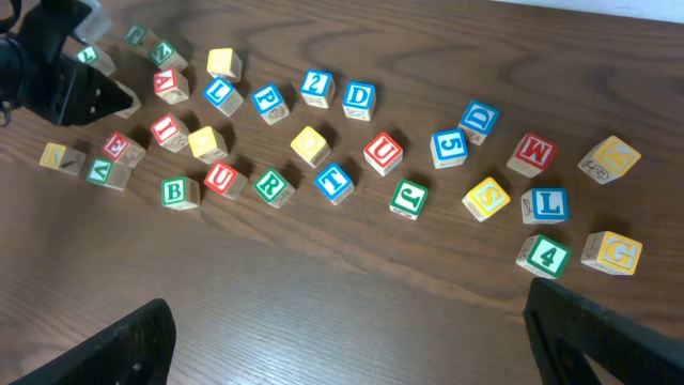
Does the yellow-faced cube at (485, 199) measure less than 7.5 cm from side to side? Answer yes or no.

Yes

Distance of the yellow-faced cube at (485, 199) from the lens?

332 mm

